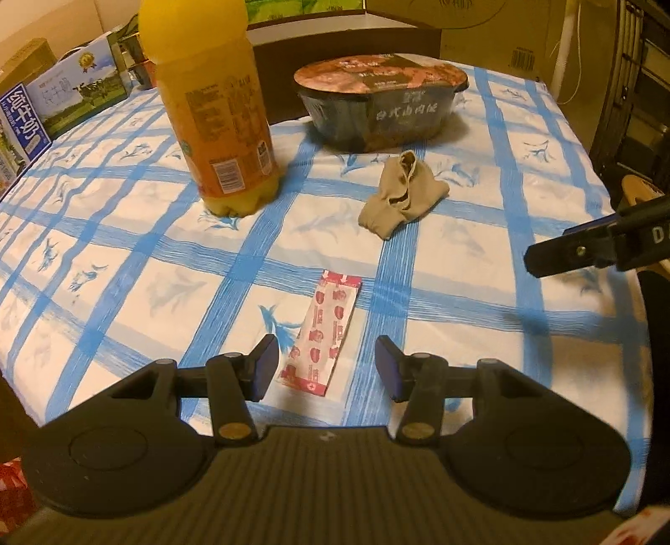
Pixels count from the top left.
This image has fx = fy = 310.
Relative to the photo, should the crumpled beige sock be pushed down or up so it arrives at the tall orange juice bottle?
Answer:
up
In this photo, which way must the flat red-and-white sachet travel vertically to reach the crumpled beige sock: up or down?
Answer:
up
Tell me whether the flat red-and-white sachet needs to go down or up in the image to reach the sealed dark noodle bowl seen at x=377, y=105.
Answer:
up
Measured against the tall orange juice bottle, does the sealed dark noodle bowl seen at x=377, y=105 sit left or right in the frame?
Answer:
right
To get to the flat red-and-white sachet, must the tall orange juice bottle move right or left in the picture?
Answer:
right
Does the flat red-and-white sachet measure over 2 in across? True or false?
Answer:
false
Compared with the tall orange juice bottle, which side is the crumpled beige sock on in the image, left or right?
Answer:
right
